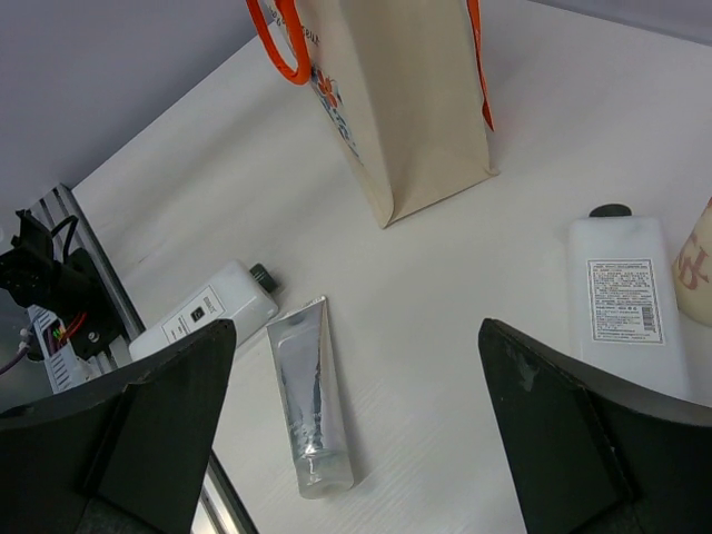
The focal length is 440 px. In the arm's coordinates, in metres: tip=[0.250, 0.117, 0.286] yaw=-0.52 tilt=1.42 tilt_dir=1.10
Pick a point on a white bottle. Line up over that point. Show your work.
White bottle: at (624, 317)
Going straight down, the gripper lands at: (454, 452)
Gap right in the image ≈ 0.149 m
Gap up in the image ≈ 0.084 m
Image right, in the arm's axes = (cos(yaw), sin(yaw)) = (cos(-0.52), sin(-0.52)) = (0.868, -0.497)
Image up, in the arm's axes = (-sin(yaw), cos(yaw)) = (0.497, 0.868)
Move = gap right * image right + gap up * image up = 0.149 * (0.868, -0.497) + 0.084 * (0.497, 0.868) = (0.171, -0.001) m
Target = tip + move = (0.250, 0.117) + (0.171, -0.001) = (0.421, 0.116) m
Distance to move = sqrt(0.171^2 + (-0.001)^2) = 0.171 m
Already lined up (within 0.02 m)? 0.171 >= 0.02, so no
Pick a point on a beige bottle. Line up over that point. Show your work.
Beige bottle: at (693, 264)
Going straight down, the gripper lands at: (454, 452)
Gap right in the image ≈ 0.198 m
Gap up in the image ≈ 0.110 m
Image right, in the arm's axes = (cos(yaw), sin(yaw)) = (cos(-0.52), sin(-0.52)) = (0.868, -0.497)
Image up, in the arm's axes = (-sin(yaw), cos(yaw)) = (0.497, 0.868)
Move = gap right * image right + gap up * image up = 0.198 * (0.868, -0.497) + 0.110 * (0.497, 0.868) = (0.227, -0.003) m
Target = tip + move = (0.250, 0.117) + (0.227, -0.003) = (0.477, 0.114) m
Distance to move = sqrt(0.227^2 + (-0.003)^2) = 0.227 m
Already lined up (within 0.02 m)? 0.227 >= 0.02, so no
